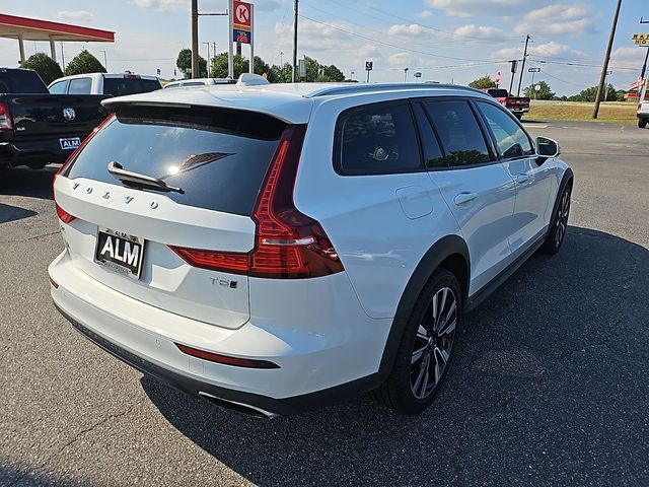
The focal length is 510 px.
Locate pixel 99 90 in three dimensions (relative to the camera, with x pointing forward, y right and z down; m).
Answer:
(10.50, -4.67, -3.17)

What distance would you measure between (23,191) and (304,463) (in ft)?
25.0

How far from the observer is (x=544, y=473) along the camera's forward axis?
92.0 inches

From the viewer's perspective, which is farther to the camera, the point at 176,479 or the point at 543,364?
the point at 543,364

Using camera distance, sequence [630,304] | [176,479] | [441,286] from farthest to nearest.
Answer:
[630,304] → [441,286] → [176,479]

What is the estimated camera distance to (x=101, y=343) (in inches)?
95.3

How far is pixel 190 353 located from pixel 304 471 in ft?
2.67

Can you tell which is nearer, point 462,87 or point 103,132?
point 103,132

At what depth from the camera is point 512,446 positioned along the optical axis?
251 centimetres

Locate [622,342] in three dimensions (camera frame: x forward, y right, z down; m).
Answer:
(3.56, 2.10, 0.70)

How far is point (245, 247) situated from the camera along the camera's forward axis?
1904mm

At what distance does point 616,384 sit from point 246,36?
21738mm

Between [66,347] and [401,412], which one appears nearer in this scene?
[401,412]

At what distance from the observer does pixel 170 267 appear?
211cm

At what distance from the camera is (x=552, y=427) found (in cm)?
265

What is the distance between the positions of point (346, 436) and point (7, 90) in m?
10.1

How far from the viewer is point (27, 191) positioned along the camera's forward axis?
808 cm

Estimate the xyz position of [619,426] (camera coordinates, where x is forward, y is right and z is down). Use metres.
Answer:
(2.66, 1.55, 0.97)

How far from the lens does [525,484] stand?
2268 mm

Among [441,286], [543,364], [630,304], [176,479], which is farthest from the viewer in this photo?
[630,304]

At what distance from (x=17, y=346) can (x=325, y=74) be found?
7806cm

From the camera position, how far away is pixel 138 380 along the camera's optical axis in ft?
9.95

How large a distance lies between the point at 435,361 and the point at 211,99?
182cm
